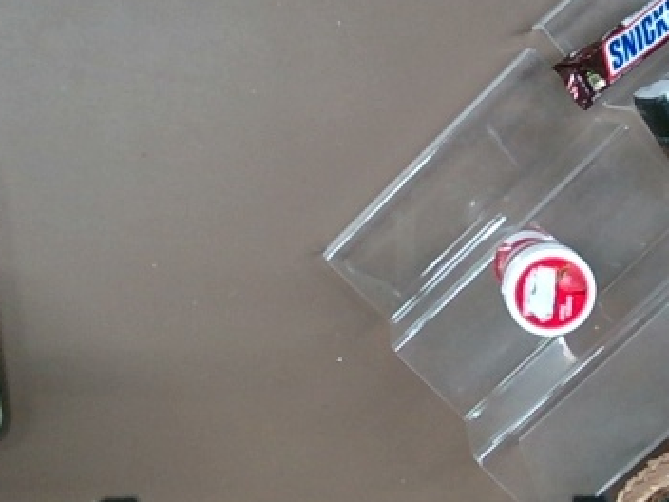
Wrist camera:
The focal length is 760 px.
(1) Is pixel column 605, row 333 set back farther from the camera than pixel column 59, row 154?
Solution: No
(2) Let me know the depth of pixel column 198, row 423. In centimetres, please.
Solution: Estimated at 65.5 cm.
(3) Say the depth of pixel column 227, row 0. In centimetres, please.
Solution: The depth is 58.9 cm.
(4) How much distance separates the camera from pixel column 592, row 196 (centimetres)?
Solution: It's 58.2 cm away.
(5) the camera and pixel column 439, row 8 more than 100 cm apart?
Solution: No
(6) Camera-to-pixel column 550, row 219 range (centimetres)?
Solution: Maybe 58.7 cm.
